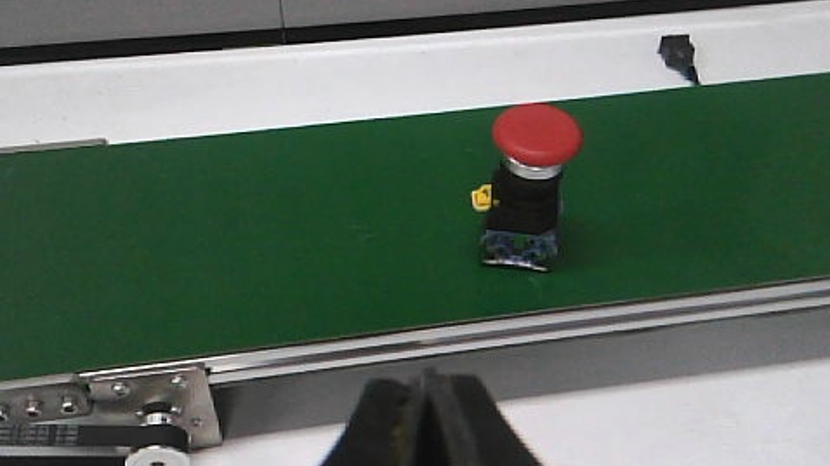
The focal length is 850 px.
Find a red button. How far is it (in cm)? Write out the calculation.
Location: (539, 133)
Edge pixels: (494, 134), (582, 134)
Size in pixels = 582 − 494 = 88 px
Actual size ≈ 3.7 cm
Distance = focal length × actual size / size in pixels = 850 × 3.7 / 88 = 35.7 cm
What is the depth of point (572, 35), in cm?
65.5
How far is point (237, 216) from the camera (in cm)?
42.9
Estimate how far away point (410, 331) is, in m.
0.38
